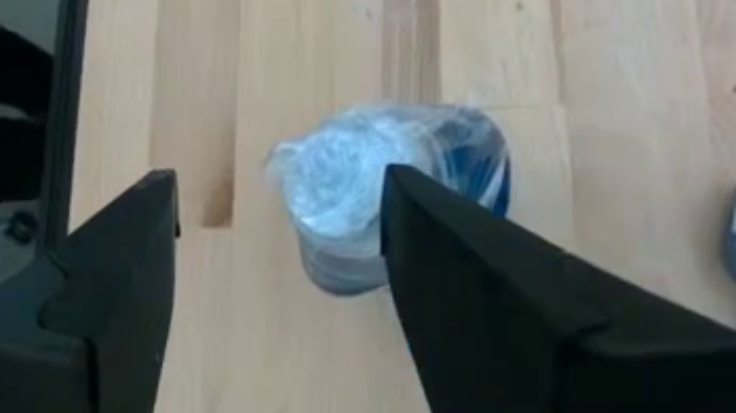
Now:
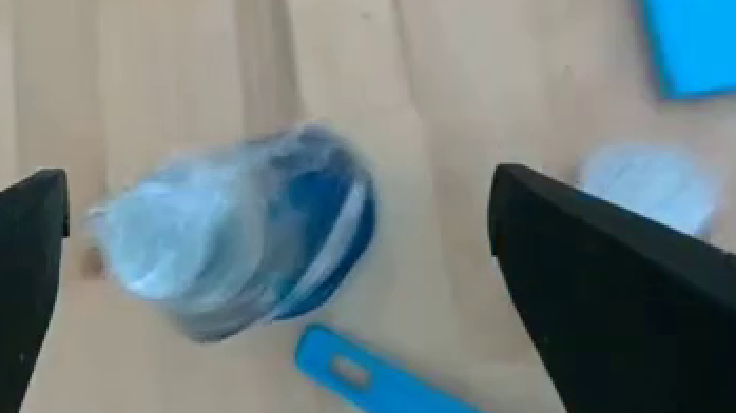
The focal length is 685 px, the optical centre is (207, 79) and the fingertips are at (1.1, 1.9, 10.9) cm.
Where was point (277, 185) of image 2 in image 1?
[440, 152]
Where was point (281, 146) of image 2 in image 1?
[442, 118]
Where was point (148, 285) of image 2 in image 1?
[323, 222]
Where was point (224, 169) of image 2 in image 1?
[404, 126]
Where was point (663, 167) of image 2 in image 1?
out of view
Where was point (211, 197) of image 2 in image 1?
[393, 149]
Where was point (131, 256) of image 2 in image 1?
[311, 192]
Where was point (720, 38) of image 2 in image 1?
out of view
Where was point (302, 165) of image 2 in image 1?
[463, 138]
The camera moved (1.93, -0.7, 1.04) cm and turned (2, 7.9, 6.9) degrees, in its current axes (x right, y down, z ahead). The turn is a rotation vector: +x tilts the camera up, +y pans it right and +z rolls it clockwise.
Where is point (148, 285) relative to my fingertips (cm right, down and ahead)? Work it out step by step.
In image 1: (323, 222)
Lens distortion: small
Without the rotation = (323, 222) rotated by (-2, -7.9, -6.9) degrees = (246, 235)
Parallax in x = 246 - 148 = 98 px
Pixels from centre = 246 - 207 = 39 px
Depth = (focal length * move right - pixels from centre * move ahead) / parallax = (685 * 1.93 - 39 * 1.04) / 98 = (1322.05 - 40.56) / 98 = 1281.49 / 98 = 13.1 cm
Right of the camera = (x - centre x) * depth / focal length = (148 - 207) * 13.1 / 685 = -1.1 cm
Down from the camera = (y - centre y) * depth / focal length = (285 - 79) * 13.1 / 685 = 3.9 cm
Offset = (right, down, depth) - fingertips = (-1.1, 3.9, 13.1) - (1.1, 1.9, 10.9) = (-2.2, 2.0, 2.2) cm
Between the fingers? no
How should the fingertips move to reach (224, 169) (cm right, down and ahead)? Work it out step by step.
In image 1: (404, 126)
Lens distortion: small
Without the rotation = (404, 126) rotated by (-2, -7.9, -6.9) degrees = (311, 131)
Parallax in x = 311 - 224 = 87 px
Pixels from centre = 311 - 207 = 104 px
Depth = (focal length * move right - pixels from centre * move ahead) / parallax = (685 * 1.93 - 104 * 1.04) / 87 = (1322.05 - 108.16) / 87 = 1213.89 / 87 = 14.0 cm
Right of the camera = (x - centre x) * depth / focal length = (224 - 207) * 14.0 / 685 = 0.3 cm
Down from the camera = (y - centre y) * depth / focal length = (169 - 79) * 14.0 / 685 = 1.8 cm
Offset = (right, down, depth) - fingertips = (0.3, 1.8, 14.0) - (1.1, 1.9, 10.9) = (-0.8, -0.1, 3.1) cm
Between the fingers? no
